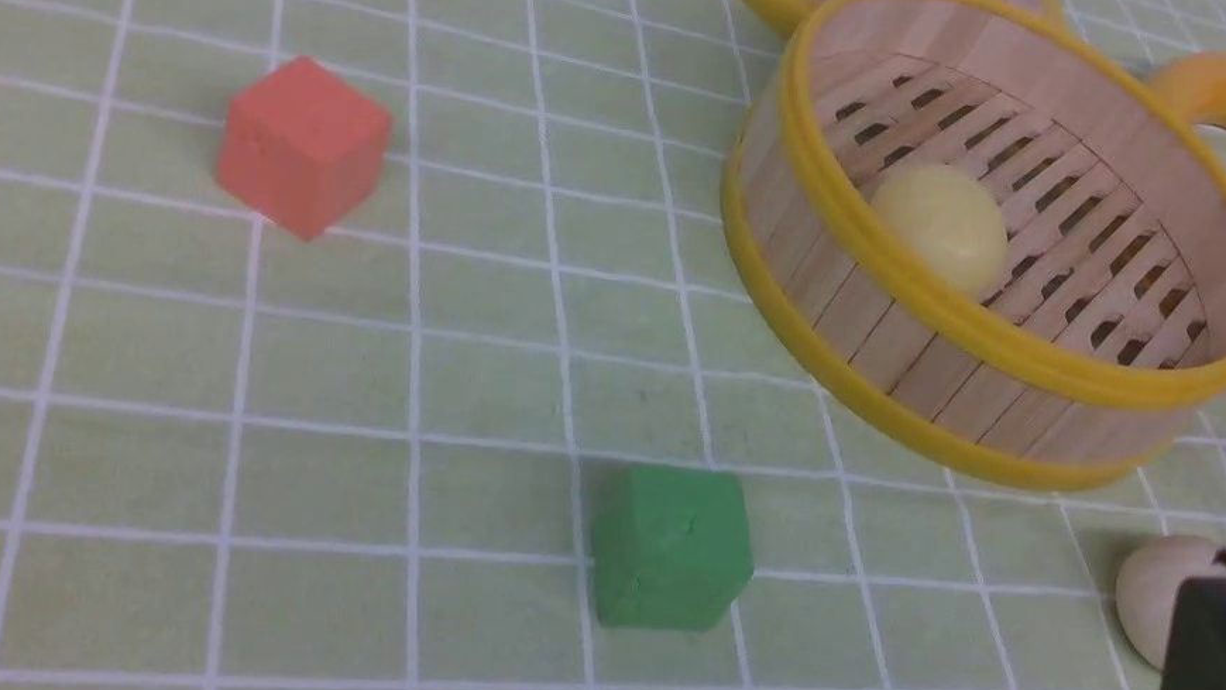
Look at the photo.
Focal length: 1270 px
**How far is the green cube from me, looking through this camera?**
35.7 centimeters

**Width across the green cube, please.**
4.9 centimeters

